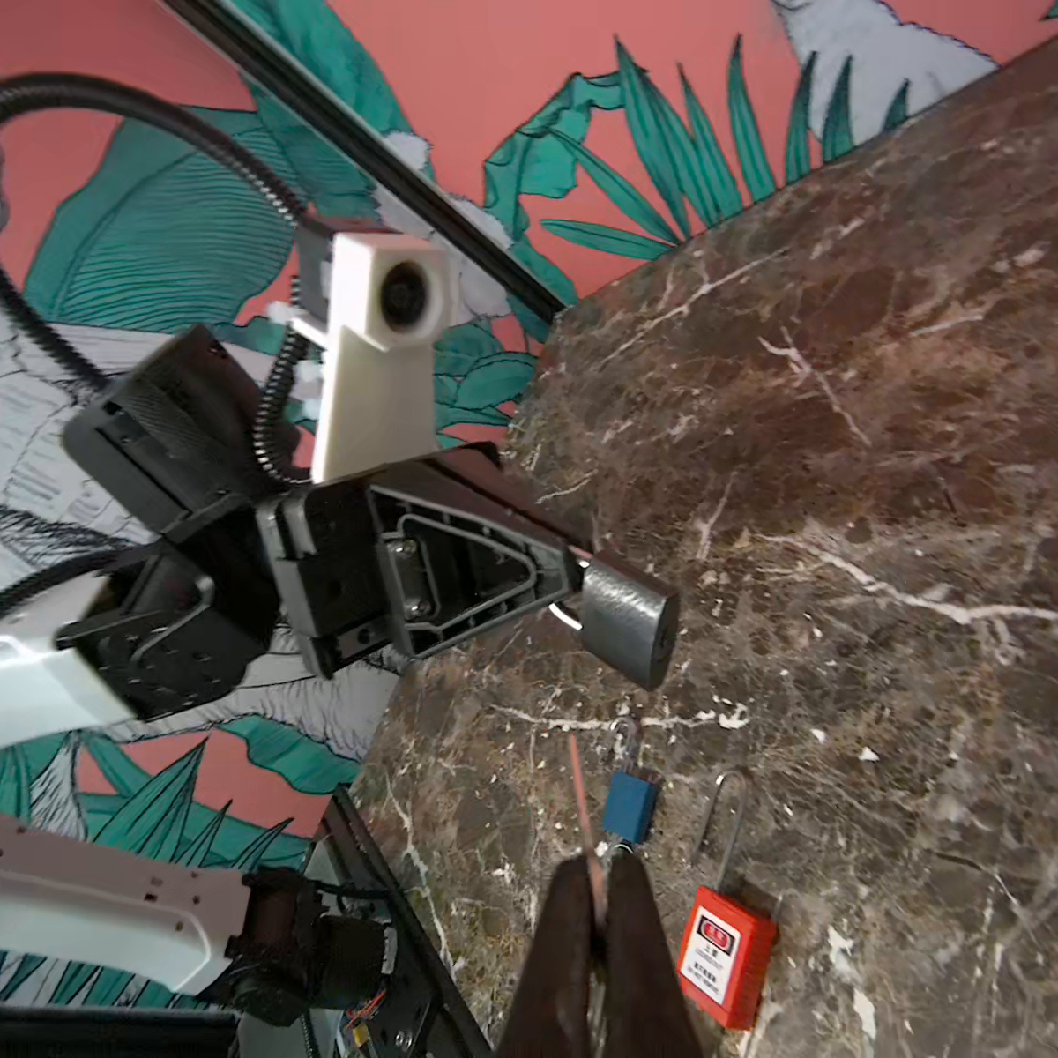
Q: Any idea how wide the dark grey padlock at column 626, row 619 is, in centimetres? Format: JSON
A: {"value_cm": 3.1}
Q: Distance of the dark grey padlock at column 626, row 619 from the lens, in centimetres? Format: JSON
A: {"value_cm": 16.8}
